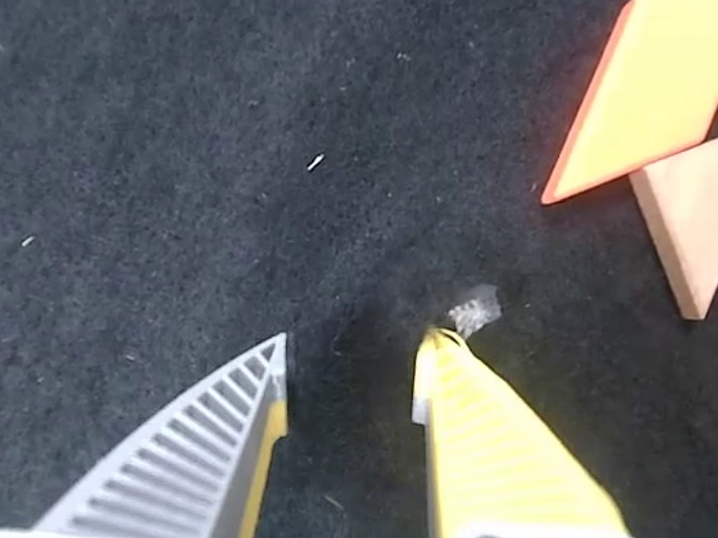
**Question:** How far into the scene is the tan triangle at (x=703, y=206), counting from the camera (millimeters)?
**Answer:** 135 millimeters

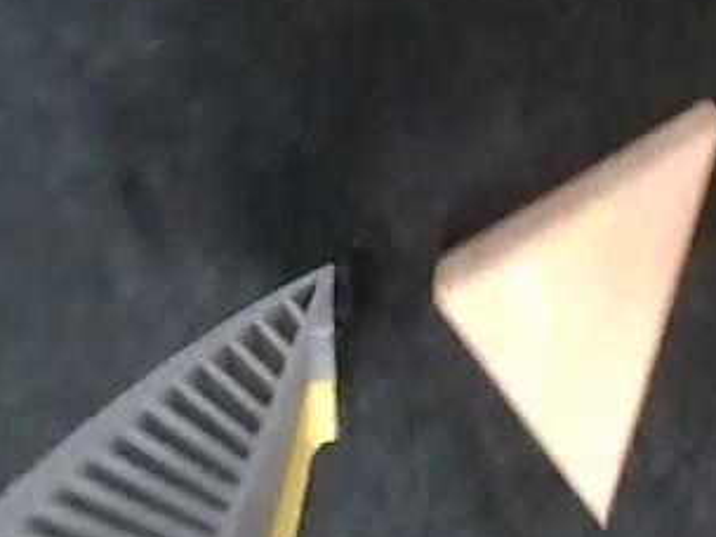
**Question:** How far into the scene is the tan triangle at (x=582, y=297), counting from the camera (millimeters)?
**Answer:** 113 millimeters

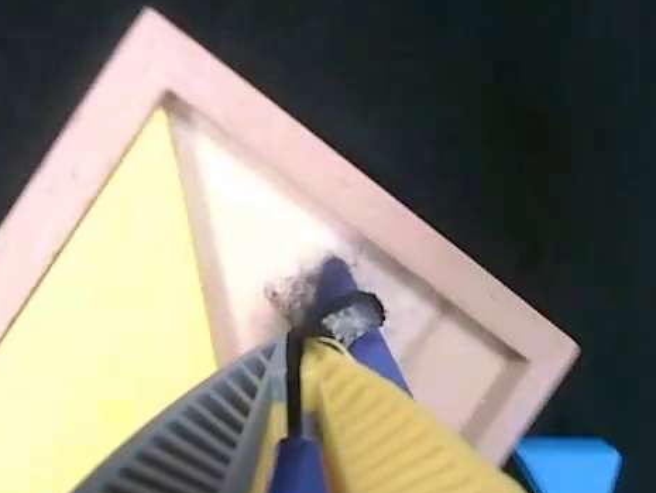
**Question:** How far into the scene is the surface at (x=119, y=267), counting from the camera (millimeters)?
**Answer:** 120 millimeters

